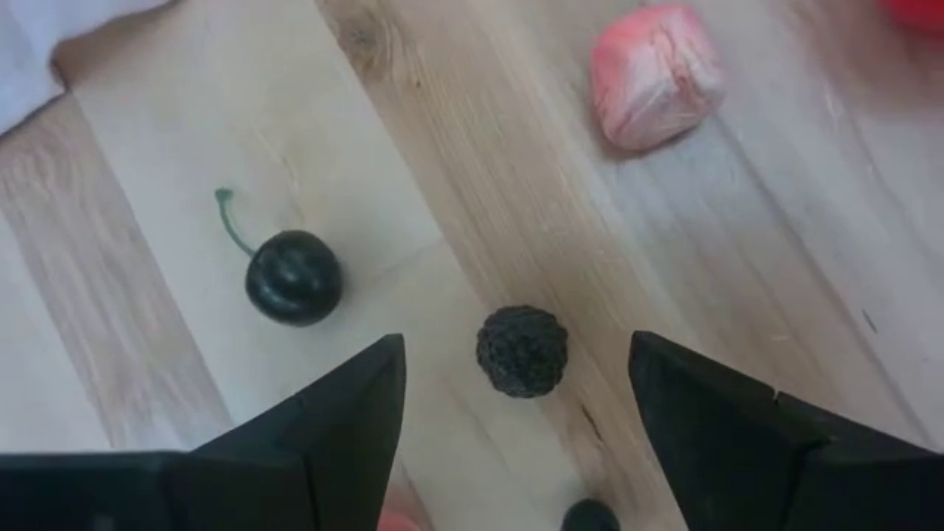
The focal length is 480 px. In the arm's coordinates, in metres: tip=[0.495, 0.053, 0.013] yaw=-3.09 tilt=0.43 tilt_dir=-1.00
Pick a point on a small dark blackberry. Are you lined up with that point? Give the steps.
Small dark blackberry: pixel (522, 351)
Spot straight below the gripper: (522, 343)
Gap right in the image ≈ 0.000 m
Gap up in the image ≈ -0.002 m
Image right, in the arm's axes = (cos(yaw), sin(yaw)) = (cos(-3.09), sin(-3.09)) = (-0.999, -0.052)
Image up, in the arm's axes = (-sin(yaw), cos(yaw)) = (0.052, -0.999)
Move = gap right * image right + gap up * image up = 0.000 * (-0.999, -0.052) + (-0.002) * (0.052, -0.999) = (0.000, 0.002) m
New position = tip + move = (0.495, 0.053) + (0.000, 0.002) = (0.495, 0.055) m
Distance to move = sqrt(0.000^2 + 0.002^2) = 0.002 m
Lined up (within 0.02 m)? 0.002 < 0.02, so yes
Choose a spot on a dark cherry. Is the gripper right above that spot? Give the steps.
Dark cherry: pixel (295, 276)
Spot straight below the gripper: (522, 343)
Gap right in the image ≈ -0.058 m
Gap up in the image ≈ 0.017 m
Image right, in the arm's axes = (cos(yaw), sin(yaw)) = (cos(-3.09), sin(-3.09)) = (-0.999, -0.052)
Image up, in the arm's axes = (-sin(yaw), cos(yaw)) = (0.052, -0.999)
Move = gap right * image right + gap up * image up = -0.058 * (-0.999, -0.052) + 0.017 * (0.052, -0.999) = (0.059, -0.014) m
New position = tip + move = (0.495, 0.053) + (0.059, -0.014) = (0.554, 0.039) m
Distance to move = sqrt(0.059^2 + (-0.014)^2) = 0.061 m
Lined up (within 0.02 m)? 0.061 >= 0.02, so no
